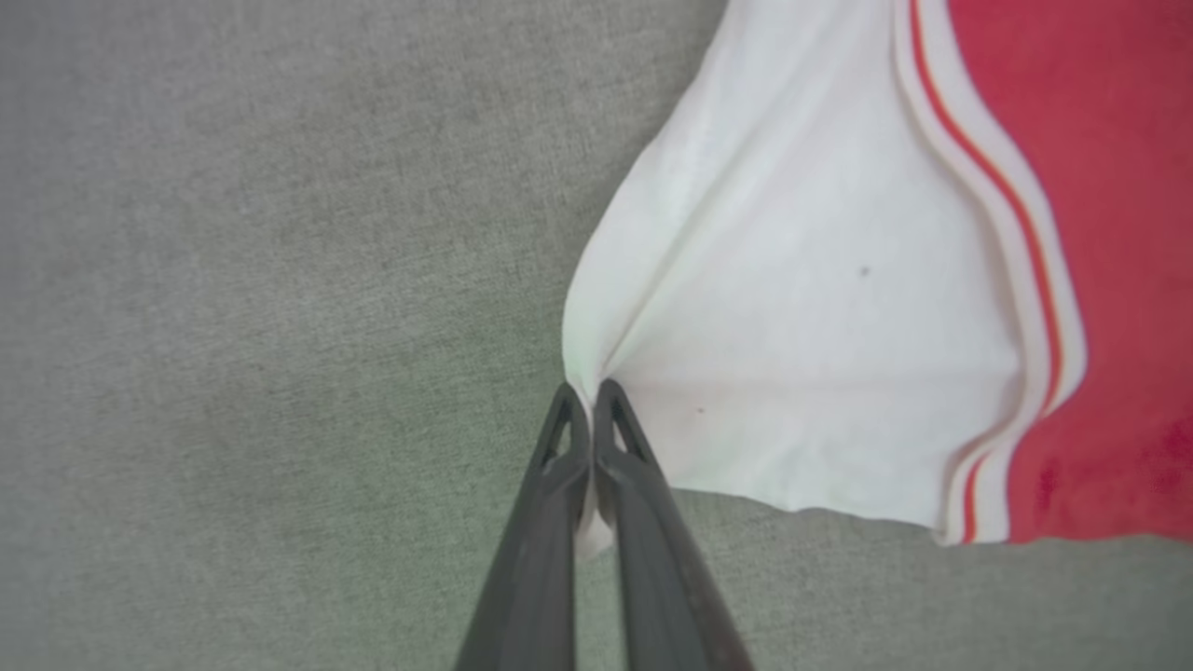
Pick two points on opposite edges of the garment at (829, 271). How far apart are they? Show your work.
True size ≈ 12.5 cm
Edges: (575, 275), (1068, 268)
Size in pixels = √((1068 - 575)² + (275 - 268)²) = 493 px
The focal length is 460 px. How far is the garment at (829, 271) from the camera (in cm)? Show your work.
Depth = focal length · true size / size in pixels = 460 · 12.5 / 493 = 11.7 cm
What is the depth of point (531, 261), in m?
0.124
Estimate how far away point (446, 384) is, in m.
0.124
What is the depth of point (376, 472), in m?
0.125
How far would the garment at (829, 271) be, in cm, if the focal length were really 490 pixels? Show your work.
Depth = focal length · true size / size in pixels = 490 · 12.5 / 493 = 12.4 cm
